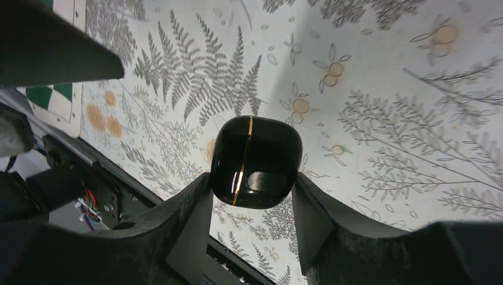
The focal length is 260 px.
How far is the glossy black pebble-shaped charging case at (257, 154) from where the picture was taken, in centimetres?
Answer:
12.2 cm.
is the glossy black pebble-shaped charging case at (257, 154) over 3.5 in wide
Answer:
No.
